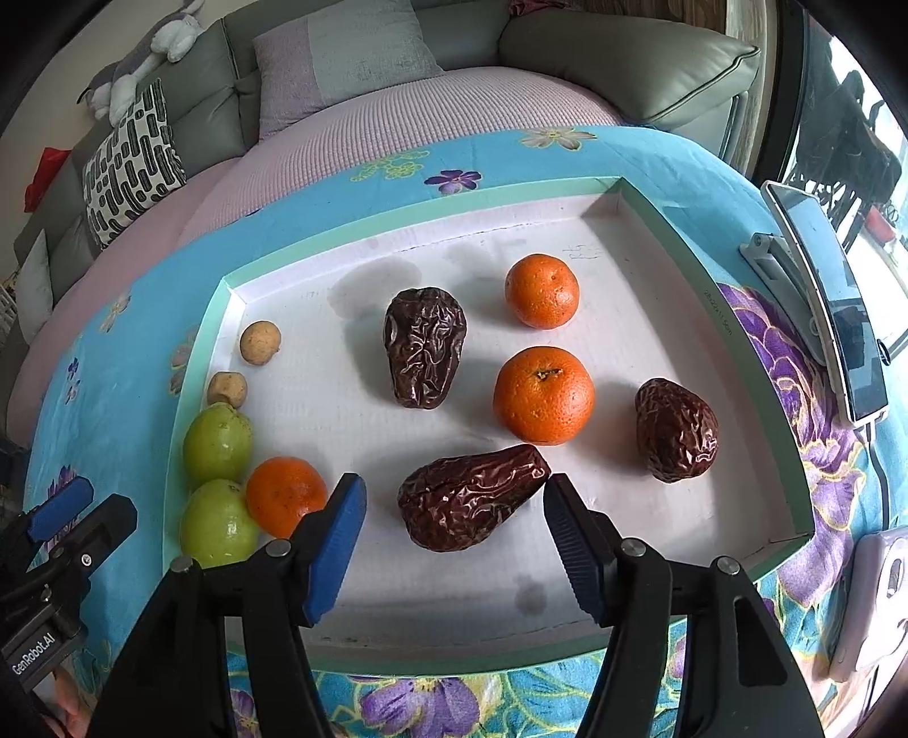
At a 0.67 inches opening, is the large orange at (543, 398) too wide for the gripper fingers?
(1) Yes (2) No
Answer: (1) Yes
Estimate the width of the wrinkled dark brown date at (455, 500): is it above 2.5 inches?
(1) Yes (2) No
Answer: (2) No
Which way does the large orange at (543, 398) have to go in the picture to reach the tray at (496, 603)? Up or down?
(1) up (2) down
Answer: (2) down
